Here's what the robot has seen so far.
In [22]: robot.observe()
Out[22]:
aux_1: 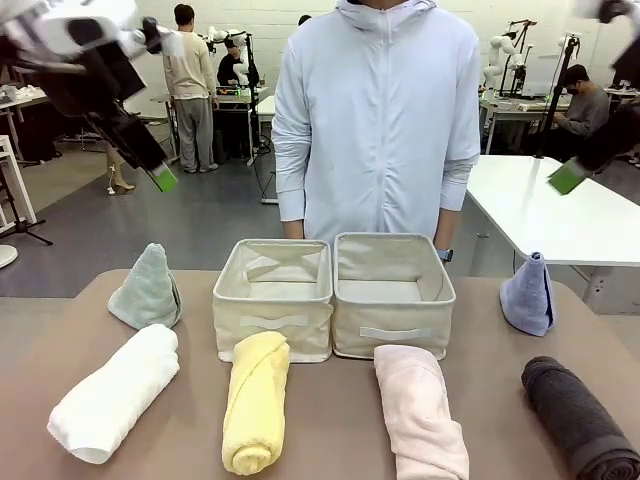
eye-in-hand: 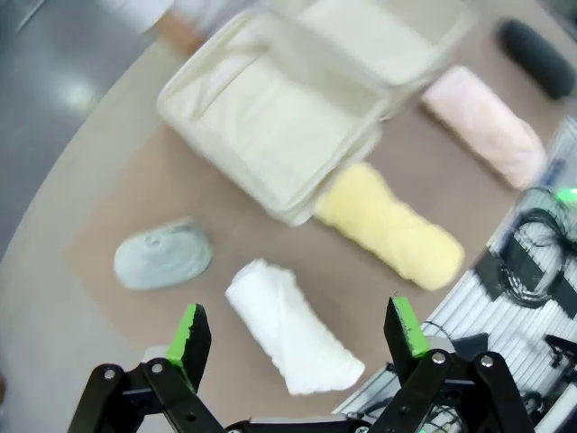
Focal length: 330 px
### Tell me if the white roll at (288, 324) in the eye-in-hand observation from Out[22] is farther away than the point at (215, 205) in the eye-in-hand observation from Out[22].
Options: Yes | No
No

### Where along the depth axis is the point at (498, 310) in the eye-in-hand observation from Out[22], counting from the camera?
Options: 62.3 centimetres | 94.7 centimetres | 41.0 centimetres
62.3 centimetres

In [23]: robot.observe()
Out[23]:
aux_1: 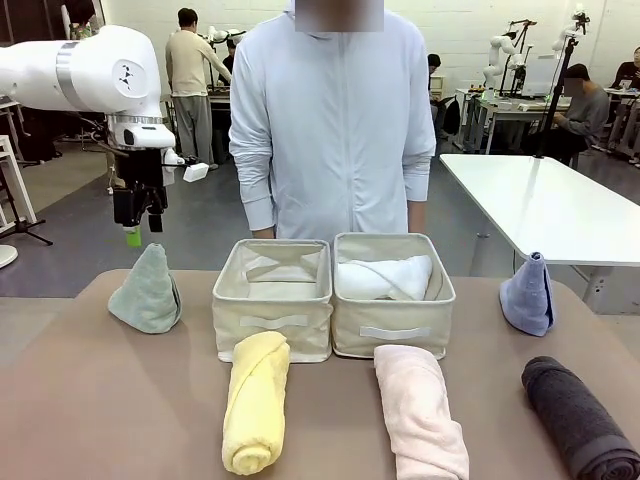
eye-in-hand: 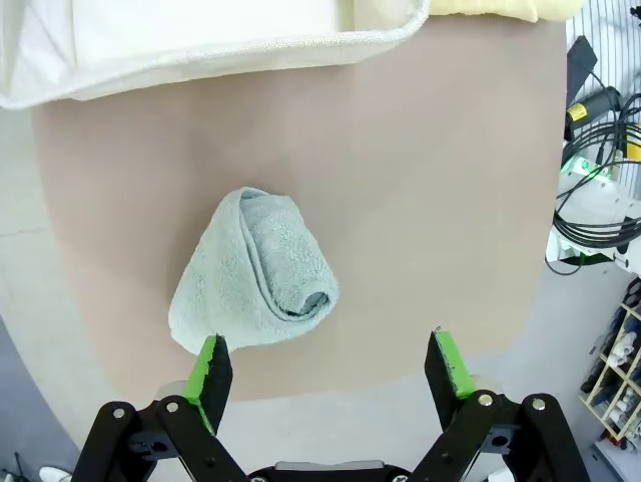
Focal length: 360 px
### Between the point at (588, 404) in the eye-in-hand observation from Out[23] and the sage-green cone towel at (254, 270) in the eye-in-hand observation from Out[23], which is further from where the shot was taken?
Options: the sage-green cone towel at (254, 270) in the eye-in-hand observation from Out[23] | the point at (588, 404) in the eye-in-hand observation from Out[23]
the point at (588, 404) in the eye-in-hand observation from Out[23]

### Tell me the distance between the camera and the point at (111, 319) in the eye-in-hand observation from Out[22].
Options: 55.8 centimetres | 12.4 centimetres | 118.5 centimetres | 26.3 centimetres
55.8 centimetres

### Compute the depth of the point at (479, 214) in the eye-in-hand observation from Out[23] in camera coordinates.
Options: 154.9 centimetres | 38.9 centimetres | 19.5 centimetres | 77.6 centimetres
38.9 centimetres

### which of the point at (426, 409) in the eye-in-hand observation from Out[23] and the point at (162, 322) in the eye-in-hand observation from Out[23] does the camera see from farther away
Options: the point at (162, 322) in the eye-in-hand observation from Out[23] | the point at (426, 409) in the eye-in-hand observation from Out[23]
the point at (426, 409) in the eye-in-hand observation from Out[23]

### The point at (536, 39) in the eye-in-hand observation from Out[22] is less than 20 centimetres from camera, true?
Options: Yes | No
No

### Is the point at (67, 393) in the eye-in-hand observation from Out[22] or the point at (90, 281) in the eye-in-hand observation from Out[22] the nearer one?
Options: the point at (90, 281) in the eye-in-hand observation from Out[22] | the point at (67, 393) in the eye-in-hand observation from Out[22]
the point at (90, 281) in the eye-in-hand observation from Out[22]

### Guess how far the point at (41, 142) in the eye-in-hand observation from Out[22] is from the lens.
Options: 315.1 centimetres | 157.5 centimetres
157.5 centimetres

